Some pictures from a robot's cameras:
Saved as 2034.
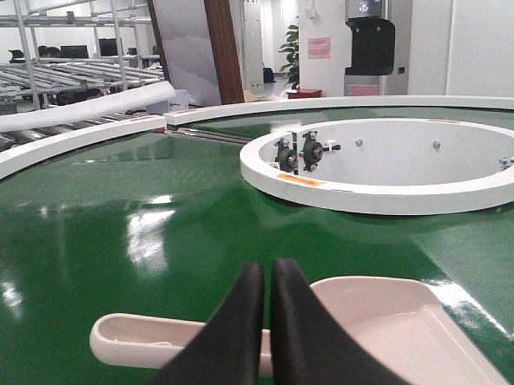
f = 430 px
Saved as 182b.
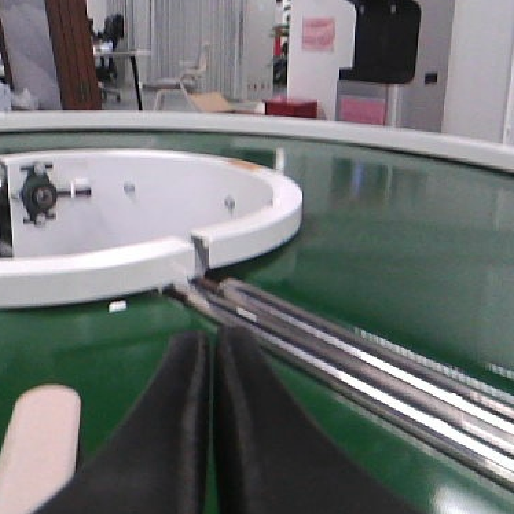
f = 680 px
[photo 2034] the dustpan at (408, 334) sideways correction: Right by 127 mm.
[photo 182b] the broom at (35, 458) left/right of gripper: Left.
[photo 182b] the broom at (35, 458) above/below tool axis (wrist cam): Down by 164 mm.
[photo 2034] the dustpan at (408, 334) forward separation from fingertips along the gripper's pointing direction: 193 mm.
